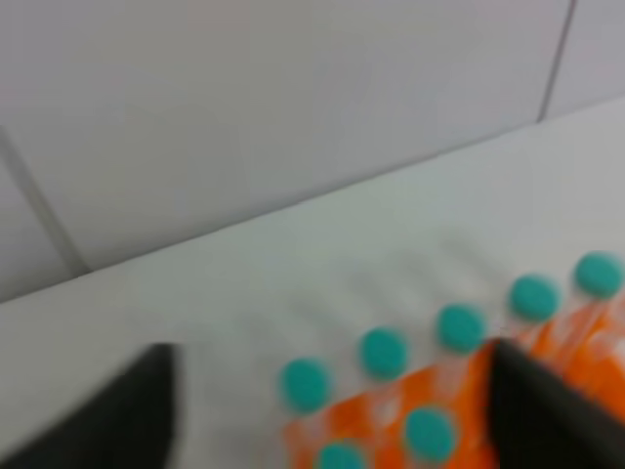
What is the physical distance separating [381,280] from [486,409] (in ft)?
0.962

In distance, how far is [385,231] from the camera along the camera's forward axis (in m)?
0.417

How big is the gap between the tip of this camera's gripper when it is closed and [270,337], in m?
0.241

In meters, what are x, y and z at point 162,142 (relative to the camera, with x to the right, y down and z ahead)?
(-0.089, -0.054, 0.337)

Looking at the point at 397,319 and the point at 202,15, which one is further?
the point at 397,319

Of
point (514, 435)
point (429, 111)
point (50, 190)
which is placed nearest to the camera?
point (514, 435)

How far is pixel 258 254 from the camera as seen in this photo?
1.323 ft

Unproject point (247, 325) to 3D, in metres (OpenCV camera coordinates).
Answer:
(-0.044, 0.054, 0.366)

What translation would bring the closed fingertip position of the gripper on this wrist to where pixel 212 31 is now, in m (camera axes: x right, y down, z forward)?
(-0.057, -0.134, 0.178)

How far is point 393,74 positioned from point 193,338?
20.4cm

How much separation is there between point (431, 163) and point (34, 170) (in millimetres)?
277

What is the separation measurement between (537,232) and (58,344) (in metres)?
0.315

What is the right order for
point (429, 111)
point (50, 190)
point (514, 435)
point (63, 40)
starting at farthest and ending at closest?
point (429, 111)
point (50, 190)
point (63, 40)
point (514, 435)

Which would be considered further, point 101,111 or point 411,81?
point 411,81

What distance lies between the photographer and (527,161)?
458 millimetres

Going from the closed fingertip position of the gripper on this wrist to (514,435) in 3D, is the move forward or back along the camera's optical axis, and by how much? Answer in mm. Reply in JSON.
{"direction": "back", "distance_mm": 38}

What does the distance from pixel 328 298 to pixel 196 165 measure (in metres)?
0.117

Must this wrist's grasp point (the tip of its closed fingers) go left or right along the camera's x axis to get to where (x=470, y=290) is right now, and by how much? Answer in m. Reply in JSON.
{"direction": "right", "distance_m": 0.094}

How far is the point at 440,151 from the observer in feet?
1.490

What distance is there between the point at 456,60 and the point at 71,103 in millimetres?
233

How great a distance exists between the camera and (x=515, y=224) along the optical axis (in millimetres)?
417

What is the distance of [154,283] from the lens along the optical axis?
1.261ft

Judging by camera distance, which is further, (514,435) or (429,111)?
(429,111)

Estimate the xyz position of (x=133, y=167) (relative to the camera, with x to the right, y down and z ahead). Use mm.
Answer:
(-107, -41, 344)

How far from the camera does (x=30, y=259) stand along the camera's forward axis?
0.377 meters

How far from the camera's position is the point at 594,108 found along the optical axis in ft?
1.632

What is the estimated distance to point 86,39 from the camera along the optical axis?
0.285 metres
